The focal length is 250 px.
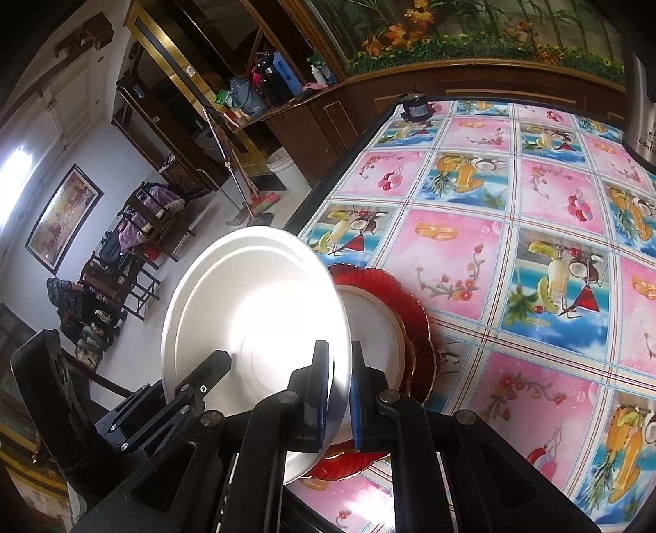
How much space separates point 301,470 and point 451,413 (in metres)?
0.14

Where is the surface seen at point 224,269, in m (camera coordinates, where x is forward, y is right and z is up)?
(0.164, -0.077, 0.009)

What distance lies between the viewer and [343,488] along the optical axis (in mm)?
171

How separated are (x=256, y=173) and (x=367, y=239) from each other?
2.23 m

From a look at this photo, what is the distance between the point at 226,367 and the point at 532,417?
0.827 ft

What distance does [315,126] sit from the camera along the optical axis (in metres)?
1.31

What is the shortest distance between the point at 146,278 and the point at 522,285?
11.748 feet

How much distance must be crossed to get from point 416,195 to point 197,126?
15.847 ft

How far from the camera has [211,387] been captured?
15.3 centimetres

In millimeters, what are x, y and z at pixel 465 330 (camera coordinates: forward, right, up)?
(209, 122, -44)

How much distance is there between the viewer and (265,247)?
146 millimetres

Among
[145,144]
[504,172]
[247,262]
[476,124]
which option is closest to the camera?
[247,262]

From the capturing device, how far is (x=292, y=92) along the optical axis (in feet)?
4.23

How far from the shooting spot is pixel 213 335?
0.18 metres

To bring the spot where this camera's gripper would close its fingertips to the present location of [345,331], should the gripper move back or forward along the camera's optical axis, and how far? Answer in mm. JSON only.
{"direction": "back", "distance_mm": 27}

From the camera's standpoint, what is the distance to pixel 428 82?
87.7cm

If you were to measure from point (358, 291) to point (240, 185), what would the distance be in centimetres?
215.1

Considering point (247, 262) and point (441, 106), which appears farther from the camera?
point (441, 106)

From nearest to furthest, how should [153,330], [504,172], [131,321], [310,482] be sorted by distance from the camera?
1. [310,482]
2. [504,172]
3. [153,330]
4. [131,321]

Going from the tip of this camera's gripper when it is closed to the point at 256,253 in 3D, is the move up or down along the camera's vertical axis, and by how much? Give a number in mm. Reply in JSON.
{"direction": "up", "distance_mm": 55}

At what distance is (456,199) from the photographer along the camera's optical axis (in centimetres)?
29.2

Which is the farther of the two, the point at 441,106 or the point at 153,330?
the point at 153,330

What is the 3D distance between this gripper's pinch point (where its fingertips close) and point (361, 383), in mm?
40

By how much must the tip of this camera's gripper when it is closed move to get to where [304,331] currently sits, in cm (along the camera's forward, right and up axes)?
(3.2, -2.1, 0.4)

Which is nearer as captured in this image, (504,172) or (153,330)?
(504,172)

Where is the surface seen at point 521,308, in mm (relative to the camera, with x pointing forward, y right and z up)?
(190, 176, -25)

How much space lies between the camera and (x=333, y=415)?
0.10 meters
